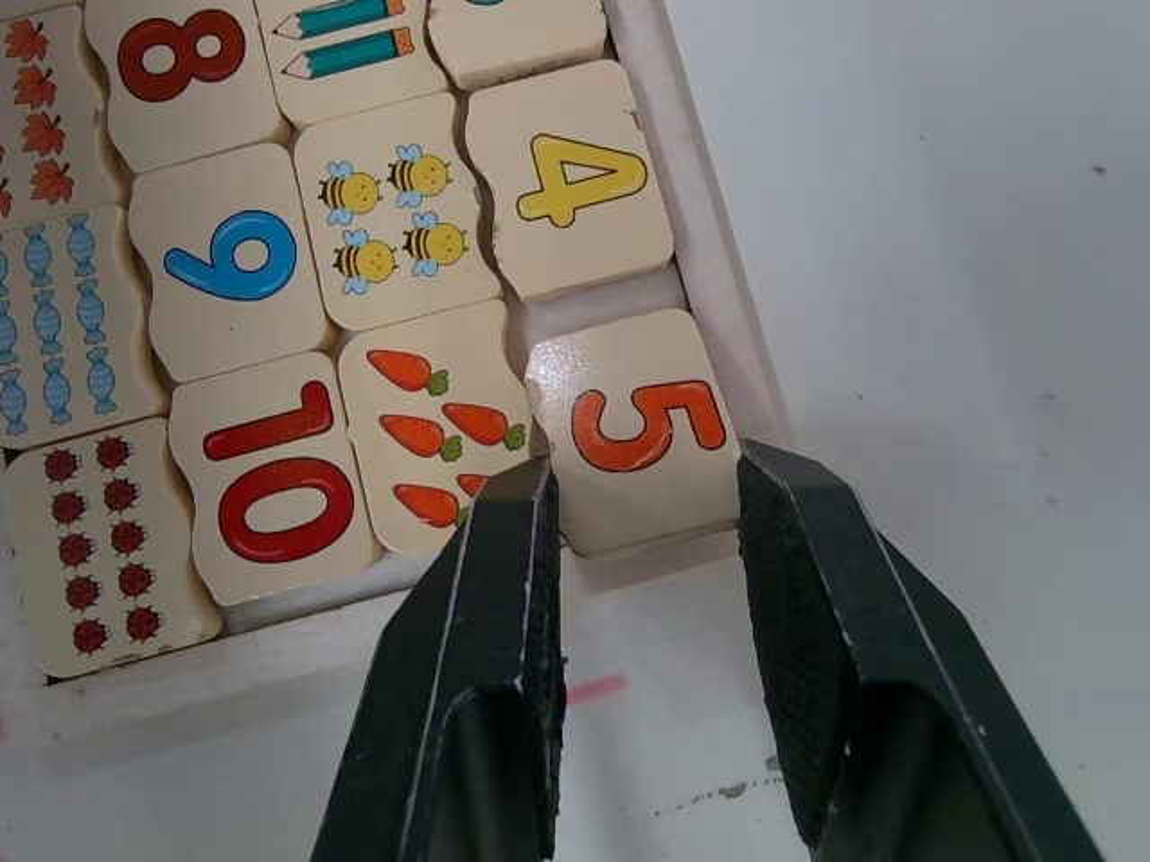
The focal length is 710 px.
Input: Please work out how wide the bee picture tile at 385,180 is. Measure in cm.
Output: 2.7
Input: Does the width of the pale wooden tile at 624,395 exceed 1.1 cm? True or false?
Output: True.
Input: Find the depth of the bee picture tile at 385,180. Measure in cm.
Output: 11.2
